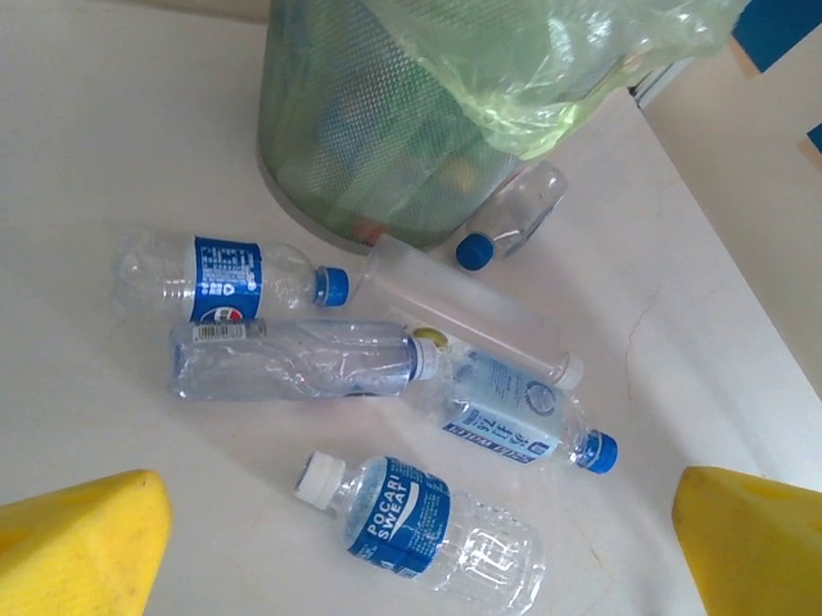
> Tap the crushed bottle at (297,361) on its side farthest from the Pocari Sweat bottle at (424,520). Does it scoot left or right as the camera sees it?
right
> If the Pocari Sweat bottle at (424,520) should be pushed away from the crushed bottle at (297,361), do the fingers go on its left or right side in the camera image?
left
